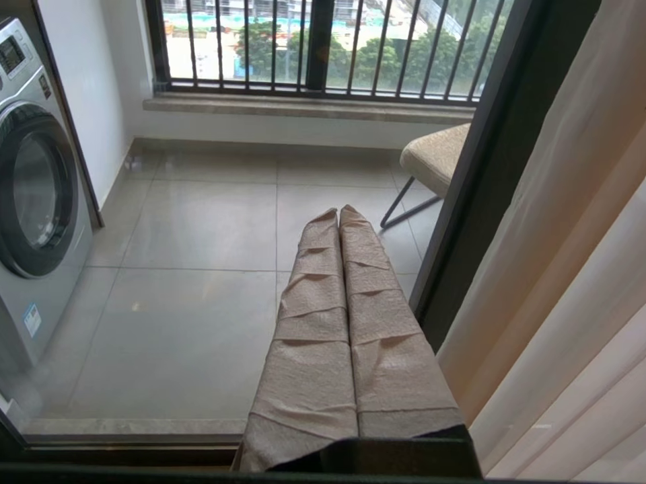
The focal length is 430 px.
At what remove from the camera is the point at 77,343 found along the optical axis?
50.13 inches

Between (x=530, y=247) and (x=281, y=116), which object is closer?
(x=530, y=247)

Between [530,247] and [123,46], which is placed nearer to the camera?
[530,247]

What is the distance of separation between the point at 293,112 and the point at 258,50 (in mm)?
300

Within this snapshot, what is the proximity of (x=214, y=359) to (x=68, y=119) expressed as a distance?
33.97 inches

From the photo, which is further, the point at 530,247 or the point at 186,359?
the point at 186,359

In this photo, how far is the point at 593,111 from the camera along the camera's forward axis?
12.12 inches

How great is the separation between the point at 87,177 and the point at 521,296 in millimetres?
1464

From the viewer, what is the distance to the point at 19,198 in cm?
102.5

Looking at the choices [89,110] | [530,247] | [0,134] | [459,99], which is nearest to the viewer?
[530,247]

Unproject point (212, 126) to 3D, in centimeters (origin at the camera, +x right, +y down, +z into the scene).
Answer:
(-50.8, -52.8, 197.0)

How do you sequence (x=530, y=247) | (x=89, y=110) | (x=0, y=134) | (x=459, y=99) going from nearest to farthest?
1. (x=530, y=247)
2. (x=0, y=134)
3. (x=89, y=110)
4. (x=459, y=99)

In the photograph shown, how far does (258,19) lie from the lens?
179.4 centimetres

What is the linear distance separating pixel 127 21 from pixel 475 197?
5.484 feet

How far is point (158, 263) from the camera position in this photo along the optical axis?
1.522 metres

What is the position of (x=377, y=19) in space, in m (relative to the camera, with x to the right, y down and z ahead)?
(0.219, -0.925, 1.832)

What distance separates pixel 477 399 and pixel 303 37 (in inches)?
67.95

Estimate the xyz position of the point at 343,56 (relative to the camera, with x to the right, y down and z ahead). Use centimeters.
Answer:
(8.3, -81.3, 192.6)

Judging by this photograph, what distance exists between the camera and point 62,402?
114.8 cm

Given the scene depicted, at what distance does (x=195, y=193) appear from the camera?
5.901 ft

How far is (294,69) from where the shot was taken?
76.80 inches

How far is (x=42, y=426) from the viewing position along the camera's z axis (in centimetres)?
107.8

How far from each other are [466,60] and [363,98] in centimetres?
47.8
